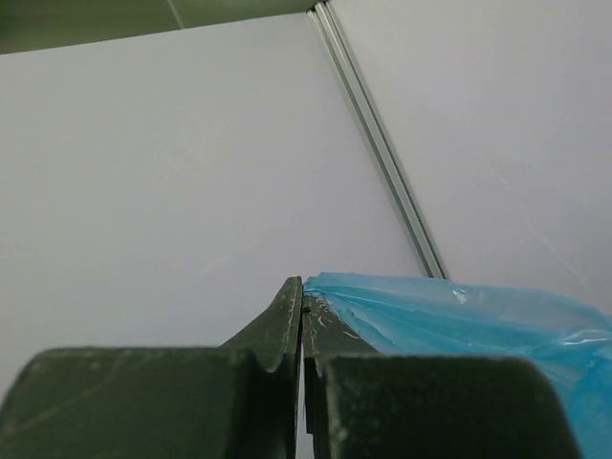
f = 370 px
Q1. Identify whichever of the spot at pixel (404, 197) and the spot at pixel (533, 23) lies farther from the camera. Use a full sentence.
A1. Out of the spot at pixel (404, 197) and the spot at pixel (533, 23), the one further from the camera is the spot at pixel (404, 197).

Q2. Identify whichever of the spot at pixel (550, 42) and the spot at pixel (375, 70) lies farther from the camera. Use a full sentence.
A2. Out of the spot at pixel (550, 42) and the spot at pixel (375, 70), the one further from the camera is the spot at pixel (375, 70).

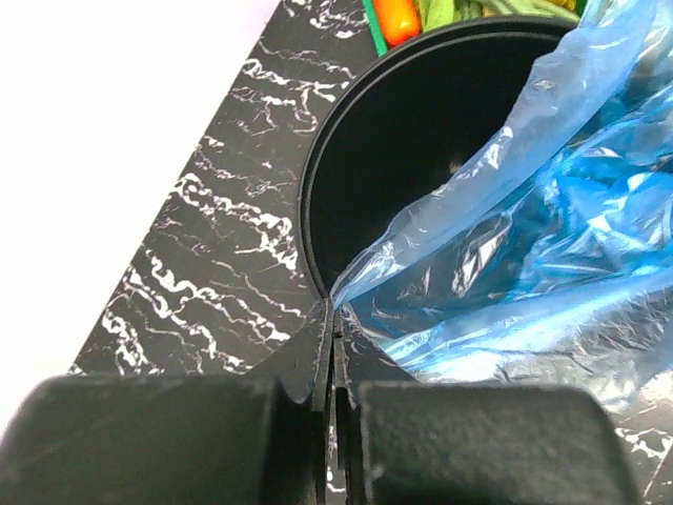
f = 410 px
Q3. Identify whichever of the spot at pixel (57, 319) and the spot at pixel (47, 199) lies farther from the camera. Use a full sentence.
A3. Out of the spot at pixel (57, 319) and the spot at pixel (47, 199), the one further from the camera is the spot at pixel (57, 319).

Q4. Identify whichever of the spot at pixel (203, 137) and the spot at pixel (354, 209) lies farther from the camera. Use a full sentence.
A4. Out of the spot at pixel (203, 137) and the spot at pixel (354, 209), the one further from the camera is the spot at pixel (203, 137).

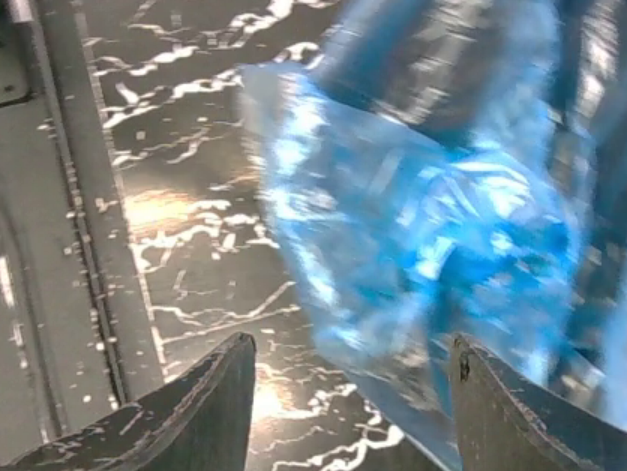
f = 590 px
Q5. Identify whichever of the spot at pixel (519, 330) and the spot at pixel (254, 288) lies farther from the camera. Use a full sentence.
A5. Out of the spot at pixel (519, 330) and the spot at pixel (254, 288), the one further from the camera is the spot at pixel (254, 288).

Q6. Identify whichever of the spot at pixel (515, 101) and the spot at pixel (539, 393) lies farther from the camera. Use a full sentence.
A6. Out of the spot at pixel (515, 101) and the spot at pixel (539, 393), the one further from the camera is the spot at pixel (515, 101).

